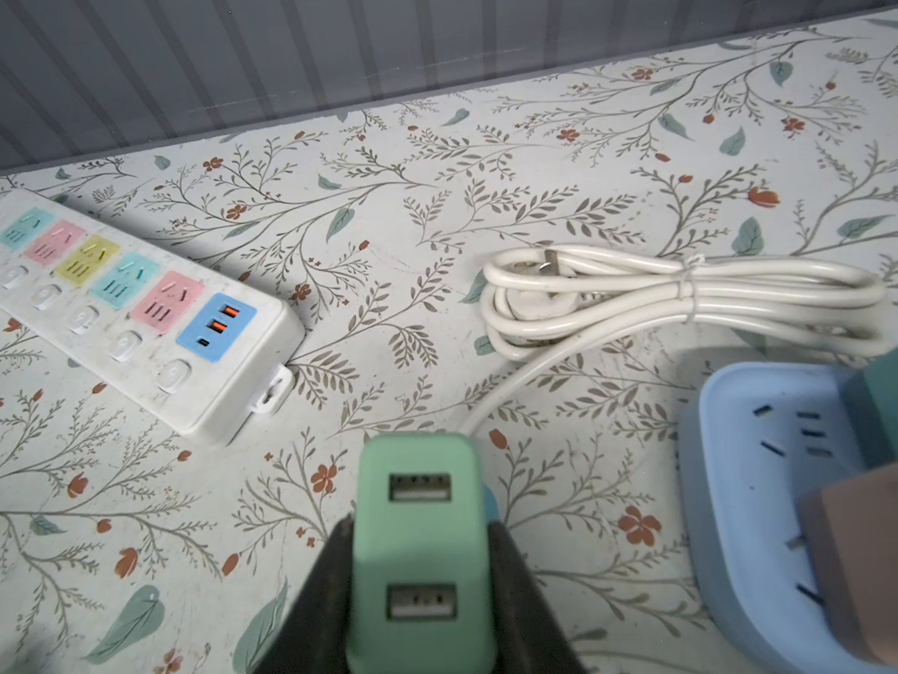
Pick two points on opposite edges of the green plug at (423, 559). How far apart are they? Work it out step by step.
Actual size: about 2.5 cm
Edges: (353, 559), (489, 559)
Apparent size = 489 - 353 = 136 px
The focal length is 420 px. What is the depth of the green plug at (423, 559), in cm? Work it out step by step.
Depth = focal length * actual size / apparent size = 420 * 2.5 / 136 = 7.7 cm
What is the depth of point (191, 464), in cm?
21.5
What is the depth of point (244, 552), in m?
0.187
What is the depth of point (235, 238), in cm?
30.7
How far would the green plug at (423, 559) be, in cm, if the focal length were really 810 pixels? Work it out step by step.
Depth = focal length * actual size / apparent size = 810 * 2.5 / 136 = 14.9 cm
